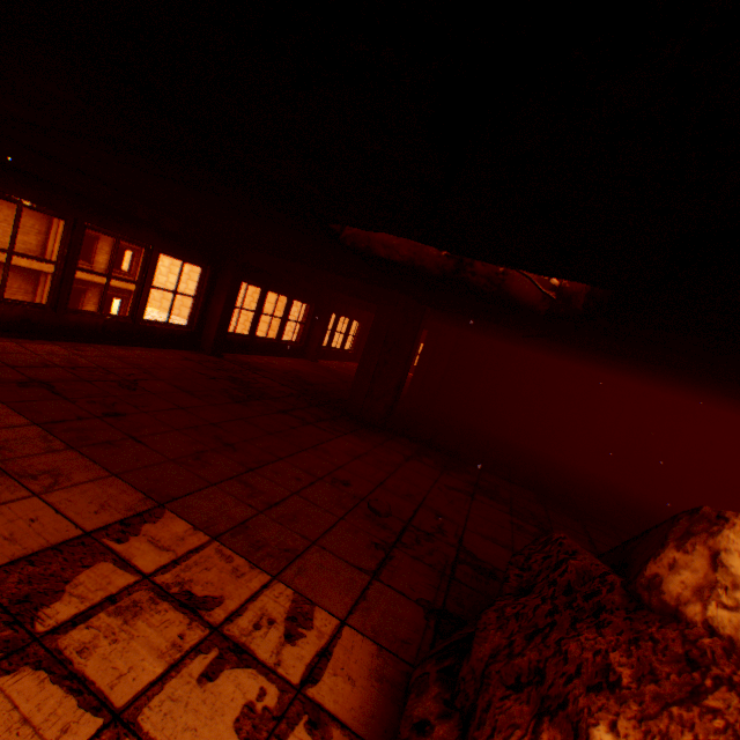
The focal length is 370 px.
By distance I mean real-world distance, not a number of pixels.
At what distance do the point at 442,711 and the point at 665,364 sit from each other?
193 inches

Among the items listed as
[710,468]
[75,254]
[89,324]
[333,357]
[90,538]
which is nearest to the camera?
[90,538]

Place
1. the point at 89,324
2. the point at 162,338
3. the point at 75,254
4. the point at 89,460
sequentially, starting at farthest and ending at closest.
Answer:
the point at 162,338 > the point at 89,324 > the point at 75,254 > the point at 89,460

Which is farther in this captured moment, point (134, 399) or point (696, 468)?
point (696, 468)

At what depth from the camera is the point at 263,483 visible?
3.75 m

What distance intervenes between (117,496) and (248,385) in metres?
4.52

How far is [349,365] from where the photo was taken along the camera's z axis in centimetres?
1596

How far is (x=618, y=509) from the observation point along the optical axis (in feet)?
23.9

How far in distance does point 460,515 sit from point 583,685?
355 cm

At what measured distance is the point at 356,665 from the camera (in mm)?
2105

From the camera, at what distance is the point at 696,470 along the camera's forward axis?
9.64 m

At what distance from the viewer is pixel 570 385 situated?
1066 centimetres

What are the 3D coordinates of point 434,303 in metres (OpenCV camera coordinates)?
(1.06, -1.10, 6.13)

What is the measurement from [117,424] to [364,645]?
336 centimetres

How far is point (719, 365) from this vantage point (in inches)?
150

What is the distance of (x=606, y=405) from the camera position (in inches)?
407

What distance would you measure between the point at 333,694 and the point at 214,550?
4.02 feet

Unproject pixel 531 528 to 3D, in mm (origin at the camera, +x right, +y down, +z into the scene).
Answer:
(2129, 2098, 4883)

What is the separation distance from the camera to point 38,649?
1.67 metres

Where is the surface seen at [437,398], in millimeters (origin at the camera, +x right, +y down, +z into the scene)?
(2188, 916, 11969)

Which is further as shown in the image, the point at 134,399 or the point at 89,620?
the point at 134,399

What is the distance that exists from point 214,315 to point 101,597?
7604 millimetres

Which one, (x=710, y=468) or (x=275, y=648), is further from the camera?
(x=710, y=468)
